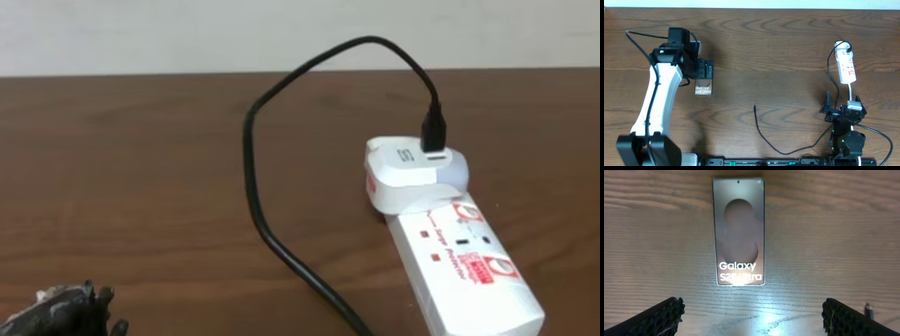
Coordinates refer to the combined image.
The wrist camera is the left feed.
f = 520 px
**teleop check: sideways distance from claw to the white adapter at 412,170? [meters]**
0.037 m to the right

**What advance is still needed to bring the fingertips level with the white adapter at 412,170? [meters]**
0.243 m

